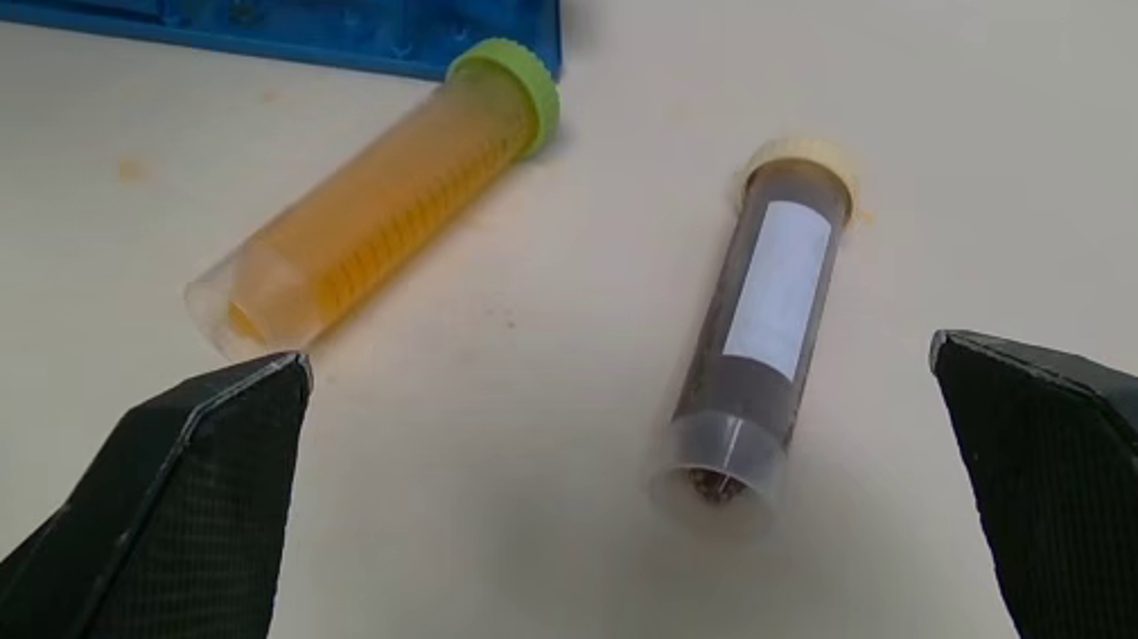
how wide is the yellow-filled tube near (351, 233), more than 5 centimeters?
no
